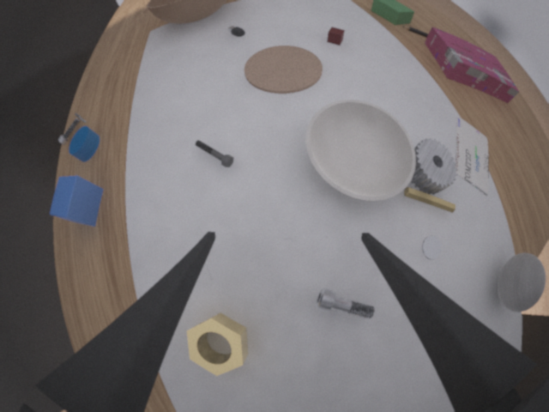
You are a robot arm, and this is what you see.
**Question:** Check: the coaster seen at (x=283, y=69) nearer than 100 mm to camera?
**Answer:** Nope.

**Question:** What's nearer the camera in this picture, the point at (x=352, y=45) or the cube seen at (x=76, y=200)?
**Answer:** The cube seen at (x=76, y=200).

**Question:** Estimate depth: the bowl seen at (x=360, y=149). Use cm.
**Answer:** 16.8 cm.

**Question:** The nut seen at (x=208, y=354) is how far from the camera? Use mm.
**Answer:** 128 mm.

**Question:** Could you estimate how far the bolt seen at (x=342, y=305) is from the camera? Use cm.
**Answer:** 13.0 cm.

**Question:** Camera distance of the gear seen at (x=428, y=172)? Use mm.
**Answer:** 142 mm.

